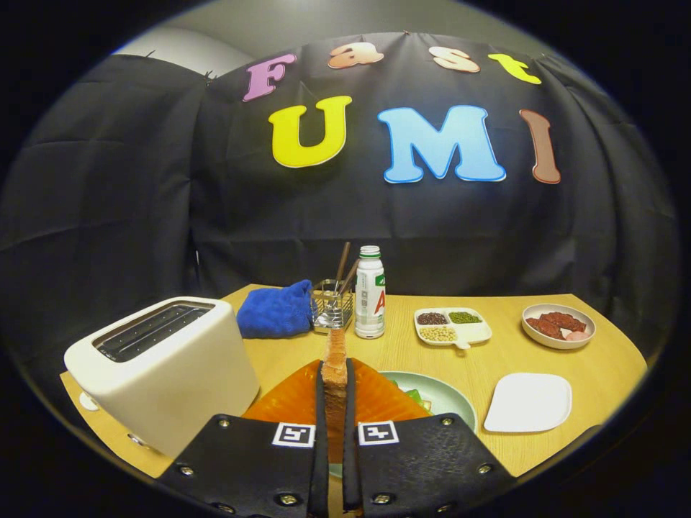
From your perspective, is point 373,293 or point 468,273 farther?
point 468,273

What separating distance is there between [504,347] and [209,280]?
1.124m

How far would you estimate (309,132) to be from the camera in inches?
27.08

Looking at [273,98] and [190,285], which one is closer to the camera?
[273,98]

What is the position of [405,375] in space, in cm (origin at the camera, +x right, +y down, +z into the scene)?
(8.3, 17.9, 27.5)

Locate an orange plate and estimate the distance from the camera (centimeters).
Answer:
(374,396), 9.1 centimeters

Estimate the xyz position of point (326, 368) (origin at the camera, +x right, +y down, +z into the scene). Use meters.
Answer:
(-0.011, 0.072, 0.121)

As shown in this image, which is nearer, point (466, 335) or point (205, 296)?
point (466, 335)

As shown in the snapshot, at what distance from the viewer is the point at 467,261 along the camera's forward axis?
2.005ft

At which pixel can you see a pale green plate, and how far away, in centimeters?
[457,399], 21.3 centimeters

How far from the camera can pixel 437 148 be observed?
563 mm

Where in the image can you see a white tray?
(529,403)

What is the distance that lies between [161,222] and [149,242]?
0.114 metres

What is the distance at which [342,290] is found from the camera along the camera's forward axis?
0.494 meters

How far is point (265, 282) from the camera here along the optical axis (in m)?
0.852

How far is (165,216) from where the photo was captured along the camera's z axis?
795mm

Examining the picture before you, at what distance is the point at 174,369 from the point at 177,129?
1.197m

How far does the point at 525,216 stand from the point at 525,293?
0.277 meters

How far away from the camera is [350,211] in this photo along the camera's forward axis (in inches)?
27.31

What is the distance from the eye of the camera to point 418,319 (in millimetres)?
489

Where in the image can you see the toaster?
[165, 367]
